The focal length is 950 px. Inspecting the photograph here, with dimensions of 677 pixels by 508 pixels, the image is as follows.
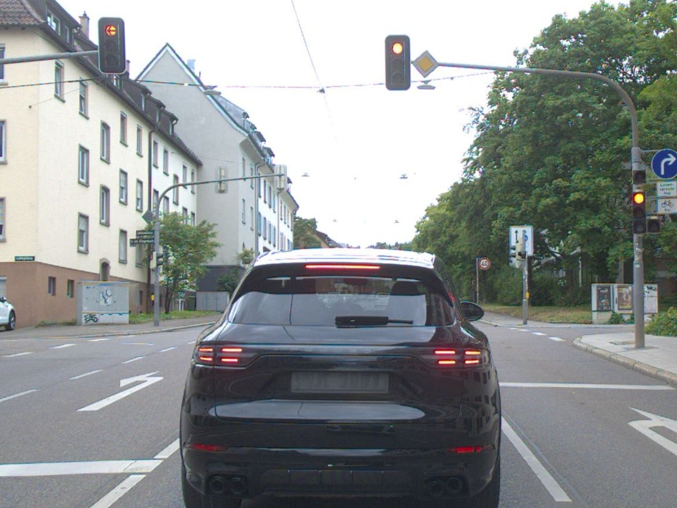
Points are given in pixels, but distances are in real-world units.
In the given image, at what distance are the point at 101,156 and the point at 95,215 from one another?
9.67 ft

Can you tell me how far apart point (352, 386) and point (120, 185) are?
149 feet

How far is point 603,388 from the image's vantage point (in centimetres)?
1324

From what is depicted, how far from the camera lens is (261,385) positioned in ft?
17.8

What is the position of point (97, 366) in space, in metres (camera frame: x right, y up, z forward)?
(-4.44, -1.99, 18.02)

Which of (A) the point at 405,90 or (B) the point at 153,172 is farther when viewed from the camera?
(B) the point at 153,172

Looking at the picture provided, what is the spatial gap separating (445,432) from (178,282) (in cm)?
4945

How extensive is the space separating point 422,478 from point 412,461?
108 mm

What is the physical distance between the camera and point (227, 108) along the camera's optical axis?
71.2m

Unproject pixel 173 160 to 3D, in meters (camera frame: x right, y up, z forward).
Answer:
(-10.43, 5.67, 61.67)

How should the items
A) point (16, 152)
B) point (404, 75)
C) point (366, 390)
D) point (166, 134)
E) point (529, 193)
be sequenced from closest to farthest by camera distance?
point (366, 390)
point (404, 75)
point (16, 152)
point (529, 193)
point (166, 134)

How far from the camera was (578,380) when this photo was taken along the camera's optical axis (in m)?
14.2

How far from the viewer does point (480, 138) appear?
5360cm

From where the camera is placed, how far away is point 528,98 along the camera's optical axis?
1669 inches

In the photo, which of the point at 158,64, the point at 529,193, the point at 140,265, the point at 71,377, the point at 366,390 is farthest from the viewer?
the point at 158,64

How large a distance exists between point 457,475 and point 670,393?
8486mm

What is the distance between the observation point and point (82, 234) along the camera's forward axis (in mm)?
43036

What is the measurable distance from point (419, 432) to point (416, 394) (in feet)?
0.66

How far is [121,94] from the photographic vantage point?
4837 centimetres

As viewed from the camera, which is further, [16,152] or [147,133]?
[147,133]

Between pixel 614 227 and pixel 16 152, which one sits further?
pixel 614 227

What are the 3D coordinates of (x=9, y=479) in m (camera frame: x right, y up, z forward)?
(-2.49, -1.63, 7.43)

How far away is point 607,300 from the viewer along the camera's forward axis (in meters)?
36.0
